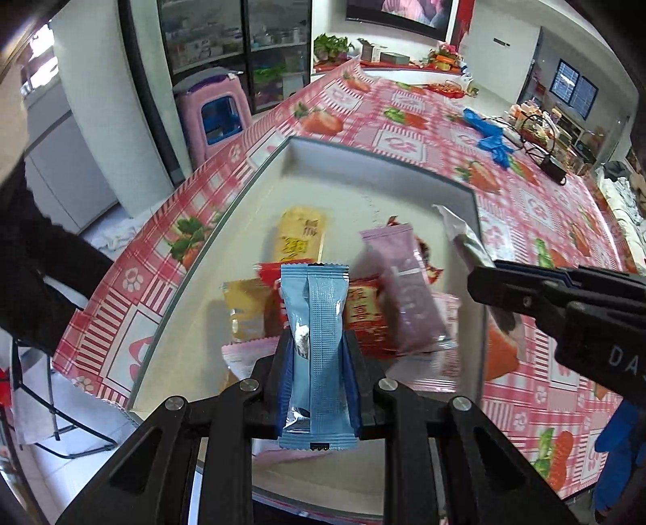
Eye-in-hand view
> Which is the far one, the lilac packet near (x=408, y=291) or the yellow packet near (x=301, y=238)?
yellow packet
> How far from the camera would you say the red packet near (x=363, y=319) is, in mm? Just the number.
141
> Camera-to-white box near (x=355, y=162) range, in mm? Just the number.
233
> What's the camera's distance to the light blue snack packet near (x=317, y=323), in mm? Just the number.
118
